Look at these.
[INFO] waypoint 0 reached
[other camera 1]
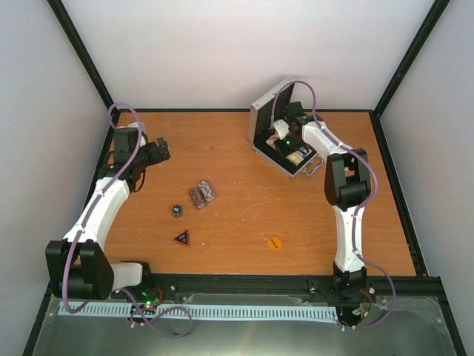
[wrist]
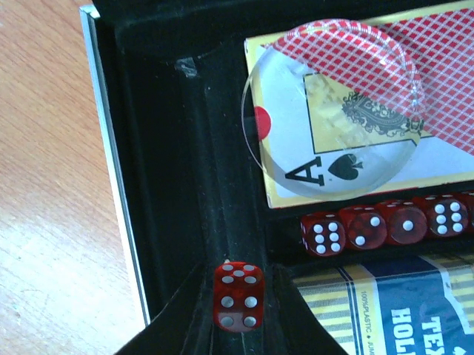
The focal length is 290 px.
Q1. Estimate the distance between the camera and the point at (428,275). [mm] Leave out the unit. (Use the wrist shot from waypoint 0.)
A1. 108

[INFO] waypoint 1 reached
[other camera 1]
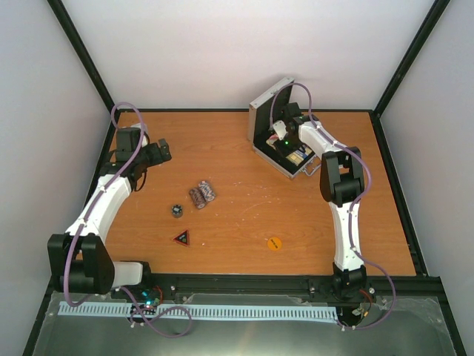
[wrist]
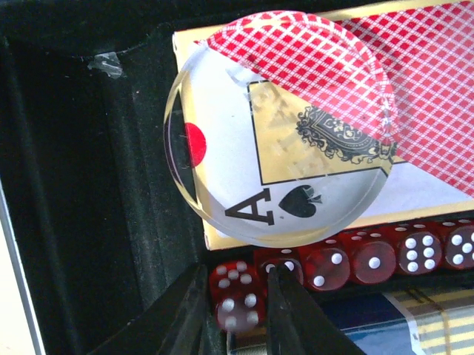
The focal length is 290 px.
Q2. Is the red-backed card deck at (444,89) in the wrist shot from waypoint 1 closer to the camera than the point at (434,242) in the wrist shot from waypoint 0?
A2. yep

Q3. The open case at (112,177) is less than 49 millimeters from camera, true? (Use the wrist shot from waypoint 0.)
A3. nope

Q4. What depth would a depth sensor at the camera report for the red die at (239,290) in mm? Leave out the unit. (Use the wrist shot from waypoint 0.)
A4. 71

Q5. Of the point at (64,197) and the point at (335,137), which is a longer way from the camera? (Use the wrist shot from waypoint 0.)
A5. point at (64,197)

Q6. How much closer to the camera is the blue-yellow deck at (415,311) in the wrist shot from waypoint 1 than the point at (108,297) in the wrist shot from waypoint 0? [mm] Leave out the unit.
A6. 51

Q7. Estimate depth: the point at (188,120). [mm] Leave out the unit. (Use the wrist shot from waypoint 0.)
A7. 134

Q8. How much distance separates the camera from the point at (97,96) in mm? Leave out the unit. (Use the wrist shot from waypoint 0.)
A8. 106

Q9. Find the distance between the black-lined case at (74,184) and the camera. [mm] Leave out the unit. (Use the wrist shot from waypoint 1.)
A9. 95

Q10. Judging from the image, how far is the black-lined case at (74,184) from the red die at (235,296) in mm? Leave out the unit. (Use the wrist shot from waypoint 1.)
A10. 64

